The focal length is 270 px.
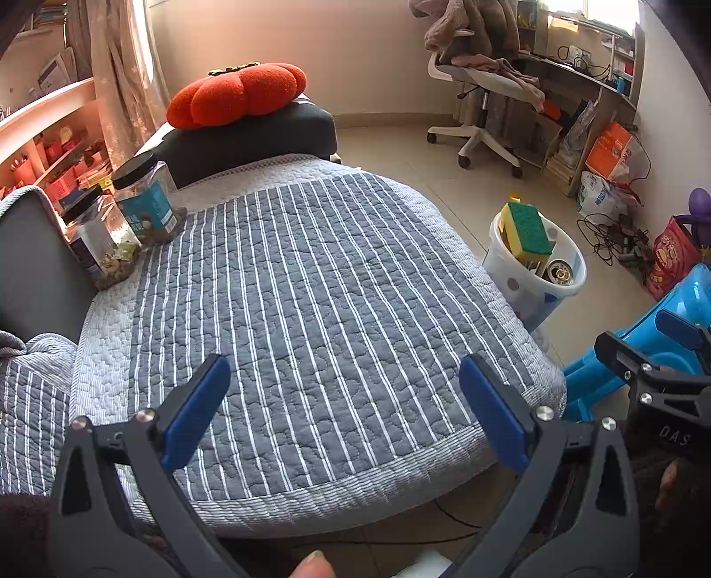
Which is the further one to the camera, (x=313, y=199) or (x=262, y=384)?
(x=313, y=199)

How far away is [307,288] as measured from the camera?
354 millimetres

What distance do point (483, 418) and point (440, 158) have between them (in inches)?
54.81

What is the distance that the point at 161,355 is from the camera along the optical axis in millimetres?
285

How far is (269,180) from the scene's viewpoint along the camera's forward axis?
52.3 cm

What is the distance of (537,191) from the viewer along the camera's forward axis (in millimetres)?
1073

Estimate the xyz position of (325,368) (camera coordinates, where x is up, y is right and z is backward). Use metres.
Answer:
(-0.095, -0.019, -0.281)

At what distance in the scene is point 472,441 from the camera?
0.22 metres

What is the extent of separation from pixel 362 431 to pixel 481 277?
26.1 cm

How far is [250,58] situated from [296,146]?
110.8 cm

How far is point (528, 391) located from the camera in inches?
9.69

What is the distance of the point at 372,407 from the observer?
25.1 cm

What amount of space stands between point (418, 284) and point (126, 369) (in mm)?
416

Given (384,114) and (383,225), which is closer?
(383,225)

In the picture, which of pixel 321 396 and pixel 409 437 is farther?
pixel 321 396

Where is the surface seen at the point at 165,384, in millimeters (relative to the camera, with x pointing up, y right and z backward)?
(-125, -212, -260)

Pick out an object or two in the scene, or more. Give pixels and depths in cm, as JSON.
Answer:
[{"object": "striped grey quilt", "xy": [311, 319], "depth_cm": 32.3}, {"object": "white dotted bin", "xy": [511, 275], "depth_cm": 34.0}, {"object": "orange pumpkin pillow", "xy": [236, 95], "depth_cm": 44.2}, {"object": "green-and-yellow sponge", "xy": [527, 230], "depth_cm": 31.5}]

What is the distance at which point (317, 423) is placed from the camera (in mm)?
242
